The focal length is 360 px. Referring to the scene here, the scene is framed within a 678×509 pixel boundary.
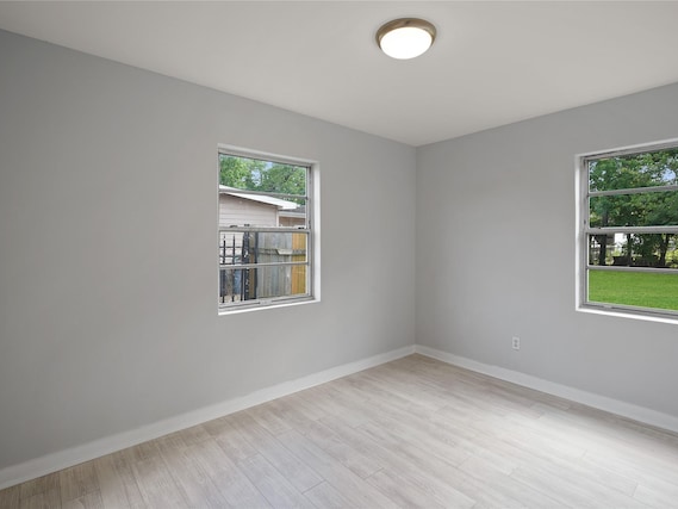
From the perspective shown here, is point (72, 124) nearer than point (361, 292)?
Yes

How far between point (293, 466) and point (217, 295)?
1411mm

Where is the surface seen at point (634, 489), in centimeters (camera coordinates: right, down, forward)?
(170, 135, 200)

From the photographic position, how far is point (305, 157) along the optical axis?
3.48m

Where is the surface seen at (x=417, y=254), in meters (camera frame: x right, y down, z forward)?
(1.02, 0.00, 4.55)

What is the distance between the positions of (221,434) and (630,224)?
3.76m

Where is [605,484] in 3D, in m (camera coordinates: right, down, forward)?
(1.57, 1.35, 2.05)

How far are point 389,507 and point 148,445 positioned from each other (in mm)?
1741

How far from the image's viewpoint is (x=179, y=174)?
2762 millimetres

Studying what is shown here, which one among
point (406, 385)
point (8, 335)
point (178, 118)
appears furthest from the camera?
point (406, 385)

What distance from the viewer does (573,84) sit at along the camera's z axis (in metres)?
2.69

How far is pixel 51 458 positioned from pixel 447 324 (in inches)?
144

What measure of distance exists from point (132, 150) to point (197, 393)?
6.19 feet

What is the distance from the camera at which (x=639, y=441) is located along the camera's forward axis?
2.48 meters

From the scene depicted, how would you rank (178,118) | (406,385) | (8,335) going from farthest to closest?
(406,385) > (178,118) > (8,335)

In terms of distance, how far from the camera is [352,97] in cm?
303

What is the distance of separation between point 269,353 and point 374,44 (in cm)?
259

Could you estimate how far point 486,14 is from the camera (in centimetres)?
190

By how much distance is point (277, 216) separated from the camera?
346 cm

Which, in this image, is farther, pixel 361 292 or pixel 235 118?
pixel 361 292

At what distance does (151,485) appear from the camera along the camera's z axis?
84.0 inches

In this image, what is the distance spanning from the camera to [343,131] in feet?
12.4

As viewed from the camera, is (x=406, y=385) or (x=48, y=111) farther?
(x=406, y=385)
